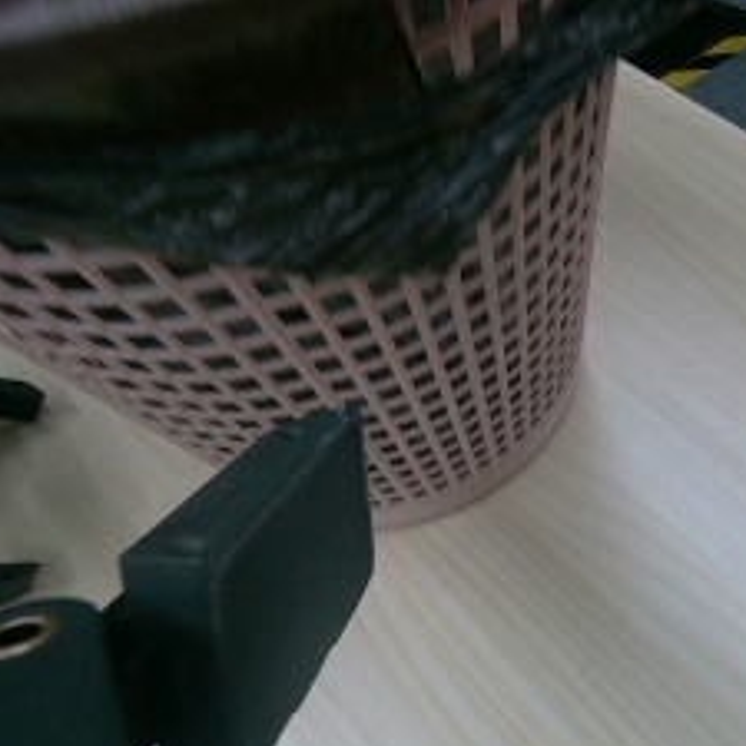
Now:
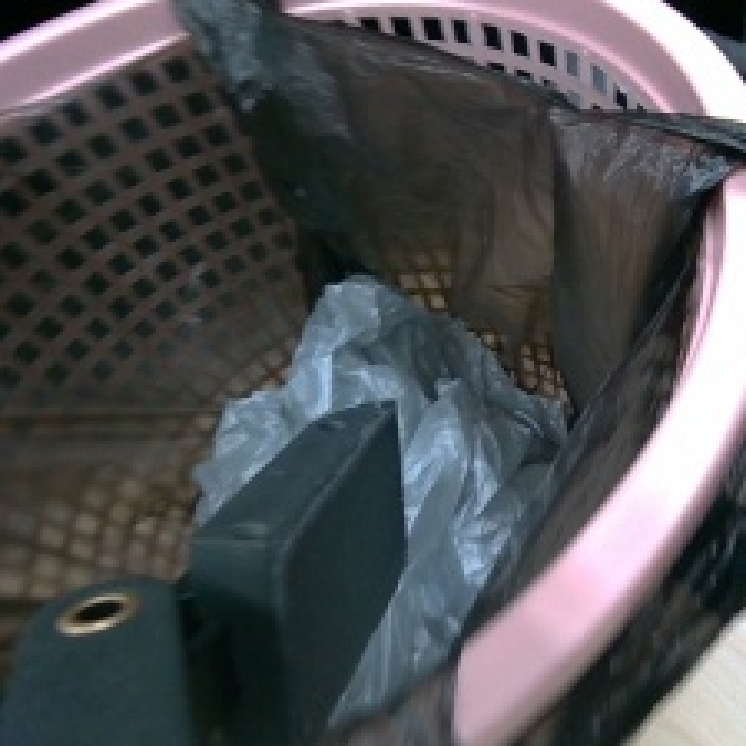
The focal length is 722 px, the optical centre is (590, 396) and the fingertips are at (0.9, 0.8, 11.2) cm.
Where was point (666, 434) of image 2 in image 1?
out of view
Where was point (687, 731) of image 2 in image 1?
[600, 470]
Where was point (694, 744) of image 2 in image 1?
[618, 492]
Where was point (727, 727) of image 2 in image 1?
[650, 473]
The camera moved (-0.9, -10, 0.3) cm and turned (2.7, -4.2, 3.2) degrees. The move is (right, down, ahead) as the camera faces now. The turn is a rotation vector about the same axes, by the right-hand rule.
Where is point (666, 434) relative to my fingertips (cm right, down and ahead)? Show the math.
Match in image 1: out of view, so can't triangulate
Depth by eye ≈ 12.1 cm
Right of the camera = (x − centre x) × depth ÷ focal length = (666 − 590) × 12.1 ÷ 722 = 1.3 cm
Down from the camera = (y − centre y) × depth ÷ focal length = (434 − 396) × 12.1 ÷ 722 = 0.6 cm
Offset = (right, down, depth) − fingertips = (1.3, 0.6, 12.1) − (0.9, 0.8, 11.2) = (0.4, -0.2, 0.9) cm
Would closing now pinch that exact spot? maybe
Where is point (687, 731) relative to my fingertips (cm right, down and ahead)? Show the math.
Match in image 1: (600, 470)
Lens distortion: small
With the camera's turn undone = (600, 470) rotated by (-2.7, 4.2, -3.2) degrees = (658, 503)
Disparity in y = 503 − 731 = -228 px
Pixels from centre = 503 − 396 = 107 px
Depth = (focal length × move down − pixels from centre × move ahead) ÷ disparity = (722 × (-10) − 107 × 0.3) ÷ (-228) = (-7220 − 32.1) ÷ (-228) = -7252.1 ÷ (-228) = 31.8 cm
Right of the camera = (x − centre x) × depth ÷ focal length = (687 − 590) × 31.8 ÷ 722 = 4.3 cm
Down from the camera = (y − centre y) × depth ÷ focal length = (731 − 396) × 31.8 ÷ 722 = 14.8 cm
Offset = (right, down, depth) − fingertips = (4.3, 14.8, 31.8) − (0.9, 0.8, 11.2) = (3.4, 14.0, 20.6) cm
Would closing now pinch that exact spot? no
